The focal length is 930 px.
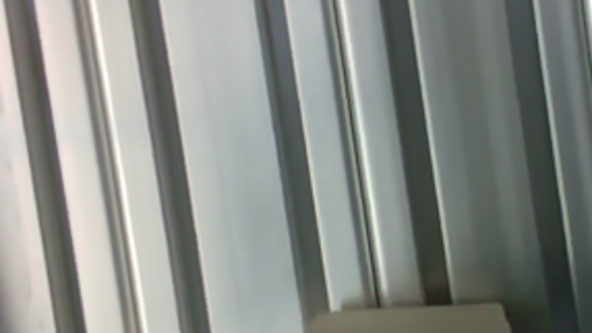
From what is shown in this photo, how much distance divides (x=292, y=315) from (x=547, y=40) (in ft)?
0.40

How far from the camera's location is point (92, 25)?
0.32 meters

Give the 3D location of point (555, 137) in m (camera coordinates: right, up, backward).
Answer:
(0.083, 0.010, -0.294)

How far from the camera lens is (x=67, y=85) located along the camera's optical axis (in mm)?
318

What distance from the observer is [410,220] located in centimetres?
30.1

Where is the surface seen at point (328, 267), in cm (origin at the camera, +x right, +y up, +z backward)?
(1.0, -3.3, -30.6)

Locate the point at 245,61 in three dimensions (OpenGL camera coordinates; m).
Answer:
(-0.016, 0.034, -0.309)

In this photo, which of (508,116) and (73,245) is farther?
(73,245)

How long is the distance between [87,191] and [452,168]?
0.12 m

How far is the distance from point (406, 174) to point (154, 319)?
95mm

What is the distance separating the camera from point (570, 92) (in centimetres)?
29.3

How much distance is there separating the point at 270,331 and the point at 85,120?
3.58 inches

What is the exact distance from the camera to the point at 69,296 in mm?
318

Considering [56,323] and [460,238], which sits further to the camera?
[56,323]

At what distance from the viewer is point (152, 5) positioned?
0.31 meters

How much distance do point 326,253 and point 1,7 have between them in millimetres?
131

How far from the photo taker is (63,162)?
0.32 metres

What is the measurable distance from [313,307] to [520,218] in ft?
0.24

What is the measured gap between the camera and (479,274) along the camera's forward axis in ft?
0.98

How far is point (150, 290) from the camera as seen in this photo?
1.031 ft
